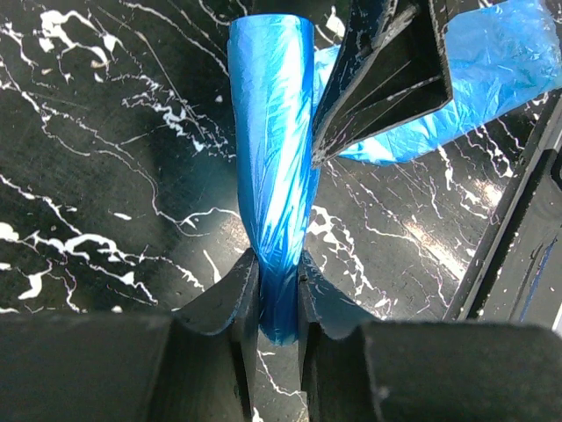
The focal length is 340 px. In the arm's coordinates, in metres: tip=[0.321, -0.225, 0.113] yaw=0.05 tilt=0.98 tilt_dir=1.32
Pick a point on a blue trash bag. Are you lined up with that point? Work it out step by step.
Blue trash bag: pixel (270, 46)
Going straight down, the gripper lands at: (220, 247)
Gap right in the picture ≈ -0.019 m (as if seen from straight overhead; perspective puts the point's pixel right of the landing spot)
Gap up in the picture ≈ 0.074 m
Picture right, in the arm's axes = (cos(yaw), sin(yaw)) = (cos(0.05), sin(0.05)) = (0.999, 0.050)
Picture up, in the arm's axes = (-sin(yaw), cos(yaw)) = (-0.050, 0.999)
Move = gap right * picture right + gap up * picture up = -0.019 * (0.999, 0.050) + 0.074 * (-0.050, 0.999) = (-0.023, 0.073) m
New position = tip + move = (0.321, -0.225) + (-0.023, 0.073) = (0.298, -0.152) m
Distance to move = sqrt((-0.023)^2 + 0.073^2) = 0.077 m
Lined up (within 0.02 m)? 0.077 >= 0.02, so no
